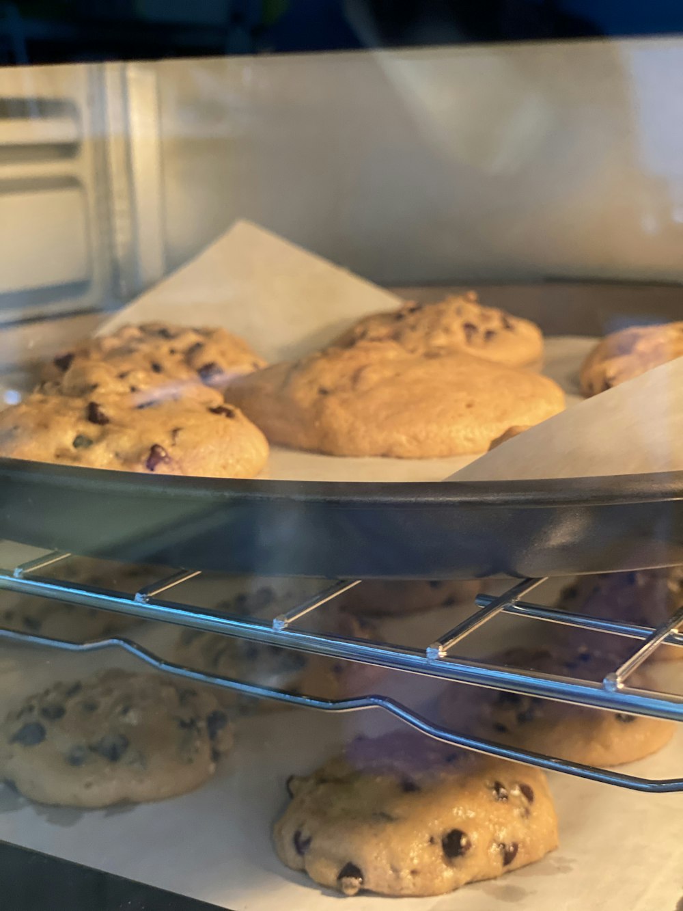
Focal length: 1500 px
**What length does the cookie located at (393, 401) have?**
0.085 m

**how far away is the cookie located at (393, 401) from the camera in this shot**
0.379 m

